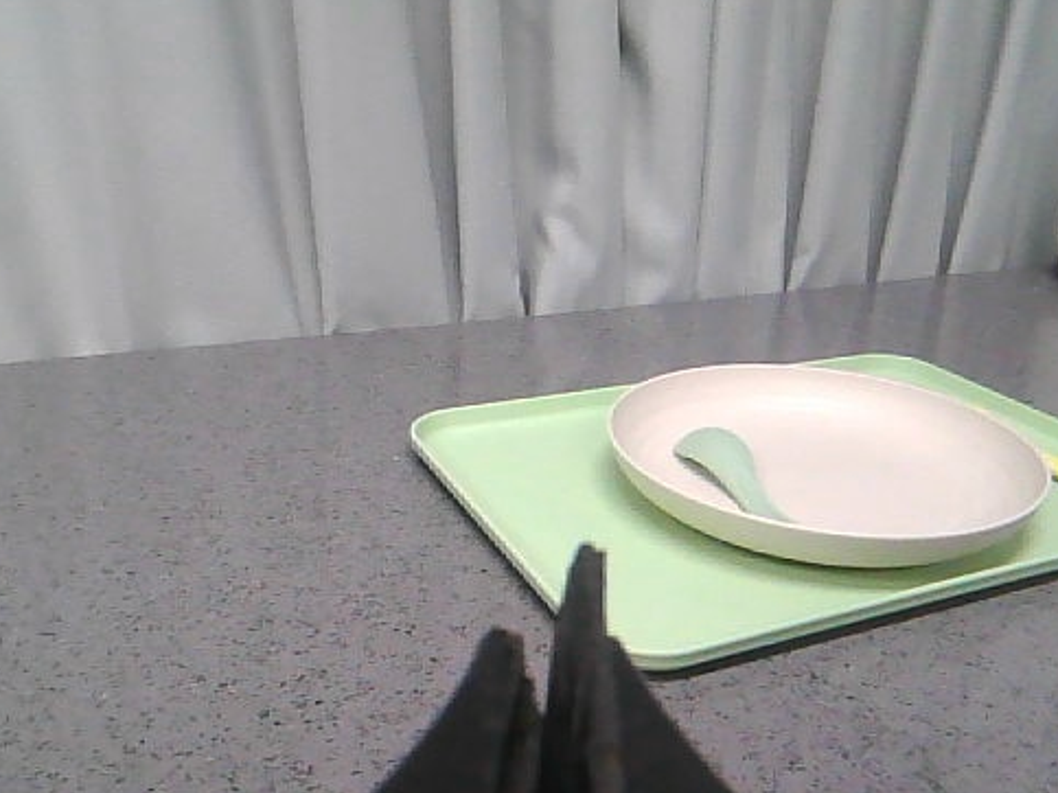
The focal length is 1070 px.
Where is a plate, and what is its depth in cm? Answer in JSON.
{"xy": [890, 472], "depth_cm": 58.9}
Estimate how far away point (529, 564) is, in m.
0.46
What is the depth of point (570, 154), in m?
0.83
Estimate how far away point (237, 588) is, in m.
0.47
